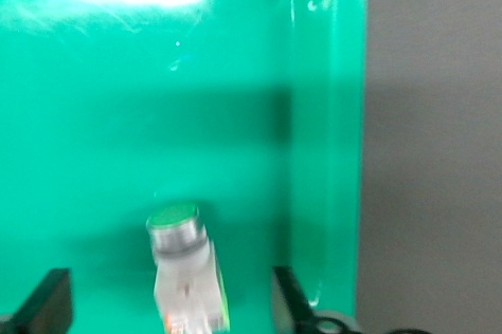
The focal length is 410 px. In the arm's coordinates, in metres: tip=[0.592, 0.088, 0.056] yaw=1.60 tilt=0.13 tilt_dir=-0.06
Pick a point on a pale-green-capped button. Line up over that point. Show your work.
Pale-green-capped button: pixel (185, 273)
Spot straight below the gripper: (176, 267)
Error right in the image ≈ 0.004 m
Error up in the image ≈ -0.003 m
Image right, in the arm's axes = (cos(yaw), sin(yaw)) = (cos(1.60), sin(1.60)) = (-0.029, 1.000)
Image up, in the arm's axes = (-sin(yaw), cos(yaw)) = (-1.000, -0.029)
Move = error right × image right + error up × image up = 0.004 × (-0.029, 1.000) + (-0.003) × (-1.000, -0.029) = (0.003, 0.004) m
New position = tip + move = (0.592, 0.088) + (0.003, 0.004) = (0.595, 0.092) m
Distance to move = √(0.003² + 0.004²) = 0.005 m
Already lined up (within 0.02 m)? 0.005 < 0.02, so yes
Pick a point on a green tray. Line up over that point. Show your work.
Green tray: pixel (68, 98)
Spot straight below the gripper: (176, 267)
Error right in the image ≈ -0.052 m
Error up in the image ≈ 0.077 m
Image right, in the arm's axes = (cos(yaw), sin(yaw)) = (cos(1.60), sin(1.60)) = (-0.029, 1.000)
Image up, in the arm's axes = (-sin(yaw), cos(yaw)) = (-1.000, -0.029)
Move = error right × image right + error up × image up = -0.052 × (-0.029, 1.000) + 0.077 × (-1.000, -0.029) = (-0.075, -0.054) m
New position = tip + move = (0.592, 0.088) + (-0.075, -0.054) = (0.517, 0.034) m
Distance to move = √((-0.075)² + (-0.054)²) = 0.092 m
Already lined up (within 0.02 m)? 0.092 ≥ 0.02, so no
